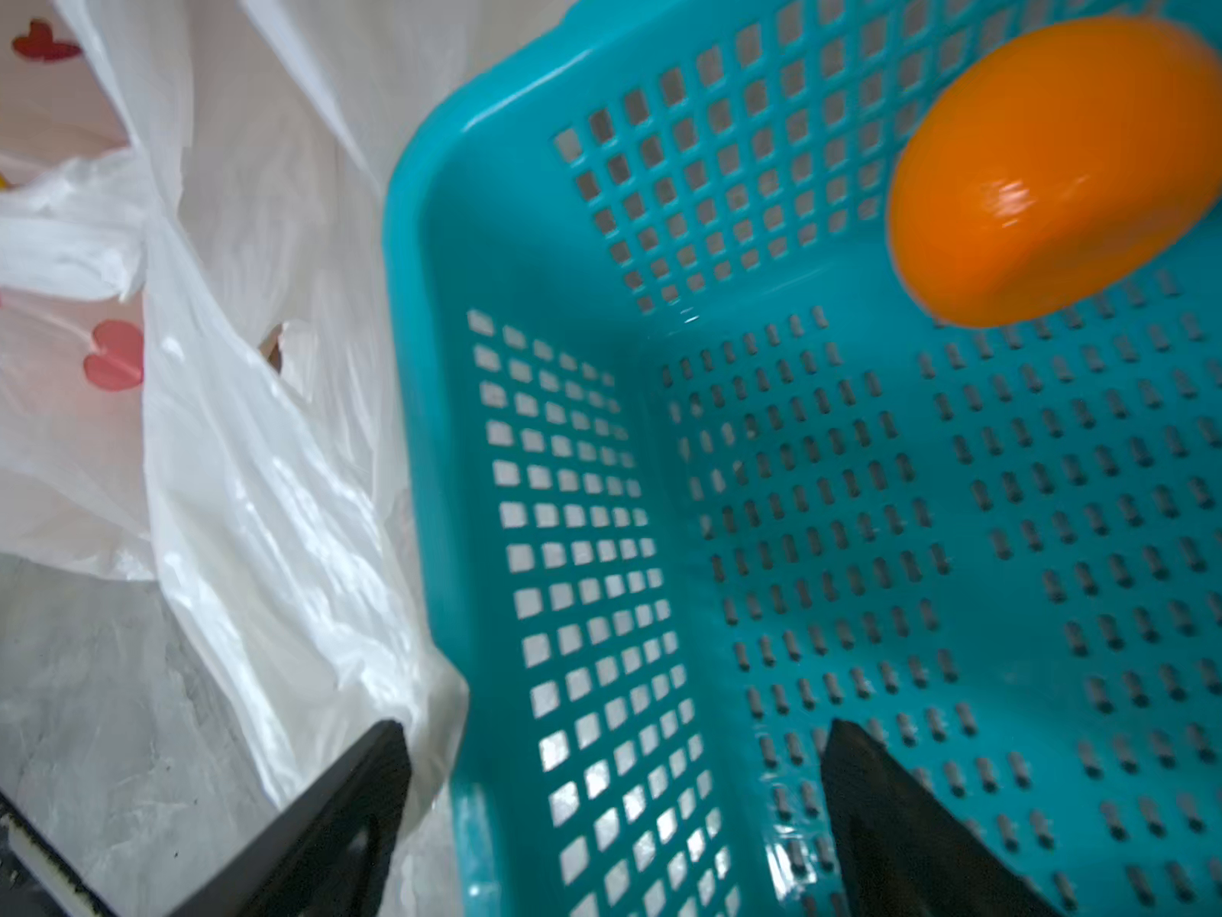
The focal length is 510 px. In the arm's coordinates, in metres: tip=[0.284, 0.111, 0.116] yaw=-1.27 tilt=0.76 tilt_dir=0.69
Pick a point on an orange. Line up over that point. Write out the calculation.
Orange: at (1069, 157)
Where the gripper would land: (705, 670)
Offset right in the image ≈ 0.099 m
Offset up in the image ≈ 0.117 m
Image right, in the arm's axes = (cos(yaw), sin(yaw)) = (cos(-1.27), sin(-1.27)) = (0.296, -0.955)
Image up, in the arm's axes = (-sin(yaw), cos(yaw)) = (0.955, 0.296)
Move = offset right × image right + offset up × image up = 0.099 × (0.296, -0.955) + 0.117 × (0.955, 0.296) = (0.141, -0.060) m
Goal = tip + move = (0.284, 0.111) + (0.141, -0.060) = (0.425, 0.051) m
Length of the move = √(0.141² + (-0.060)²) = 0.153 m
Lined up to begin with (within 0.02 m)? 0.153 ≥ 0.02, so no
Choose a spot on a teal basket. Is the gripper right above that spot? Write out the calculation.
Teal basket: at (774, 507)
Where the gripper would land: (705, 670)
Offset right in the image ≈ 0.027 m
Offset up in the image ≈ 0.053 m
Image right, in the arm's axes = (cos(yaw), sin(yaw)) = (cos(-1.27), sin(-1.27)) = (0.296, -0.955)
Image up, in the arm's axes = (-sin(yaw), cos(yaw)) = (0.955, 0.296)
Move = offset right × image right + offset up × image up = 0.027 × (0.296, -0.955) + 0.053 × (0.955, 0.296) = (0.059, -0.010) m
Goal = tip + move = (0.284, 0.111) + (0.059, -0.010) = (0.343, 0.101) m
Length of the move = √(0.059² + (-0.010)²) = 0.060 m
Lined up (within 0.02 m)? 0.060 ≥ 0.02, so no
